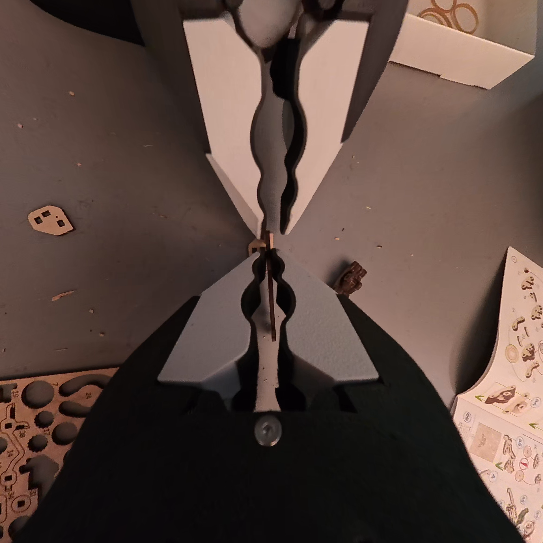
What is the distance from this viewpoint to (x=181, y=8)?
0.234 feet

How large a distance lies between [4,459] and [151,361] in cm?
15.4

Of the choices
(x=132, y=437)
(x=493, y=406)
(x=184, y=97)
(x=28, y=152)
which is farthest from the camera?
(x=493, y=406)

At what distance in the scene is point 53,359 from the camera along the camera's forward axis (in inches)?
5.53

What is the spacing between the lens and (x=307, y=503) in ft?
0.13

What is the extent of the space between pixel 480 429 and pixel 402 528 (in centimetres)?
24.8

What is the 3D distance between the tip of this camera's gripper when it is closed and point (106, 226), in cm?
10.8

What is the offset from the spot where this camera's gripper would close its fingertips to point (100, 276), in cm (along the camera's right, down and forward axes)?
(-10.9, 1.7, -0.5)

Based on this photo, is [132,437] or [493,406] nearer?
[132,437]

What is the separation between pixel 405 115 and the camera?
200mm

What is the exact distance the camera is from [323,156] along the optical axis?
0.12m

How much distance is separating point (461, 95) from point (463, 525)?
0.31 m

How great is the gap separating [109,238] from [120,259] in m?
0.01

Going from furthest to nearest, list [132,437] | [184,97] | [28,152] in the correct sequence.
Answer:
1. [28,152]
2. [184,97]
3. [132,437]

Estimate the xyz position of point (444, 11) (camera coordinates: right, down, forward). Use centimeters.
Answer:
(16.0, -24.1, 21.1)

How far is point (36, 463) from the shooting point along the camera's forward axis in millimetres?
136

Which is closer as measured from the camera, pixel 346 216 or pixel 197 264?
pixel 197 264

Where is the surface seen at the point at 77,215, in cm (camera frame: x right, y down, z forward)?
(-12.5, -3.6, 14.7)

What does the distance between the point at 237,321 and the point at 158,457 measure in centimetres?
4.3

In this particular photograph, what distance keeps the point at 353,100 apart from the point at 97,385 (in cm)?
21.1

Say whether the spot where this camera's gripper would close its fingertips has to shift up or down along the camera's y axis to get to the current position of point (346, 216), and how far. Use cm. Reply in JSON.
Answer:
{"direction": "up", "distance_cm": 3.2}

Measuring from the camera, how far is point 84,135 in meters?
0.15

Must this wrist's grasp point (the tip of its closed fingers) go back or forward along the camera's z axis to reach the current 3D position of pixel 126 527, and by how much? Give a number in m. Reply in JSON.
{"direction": "back", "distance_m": 0.115}

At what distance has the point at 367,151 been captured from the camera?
0.19 m

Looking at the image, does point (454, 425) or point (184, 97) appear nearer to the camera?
point (454, 425)

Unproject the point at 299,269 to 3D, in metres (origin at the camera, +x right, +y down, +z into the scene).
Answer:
(0.014, -0.001, 0.112)

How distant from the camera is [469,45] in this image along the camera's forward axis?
7.08 inches
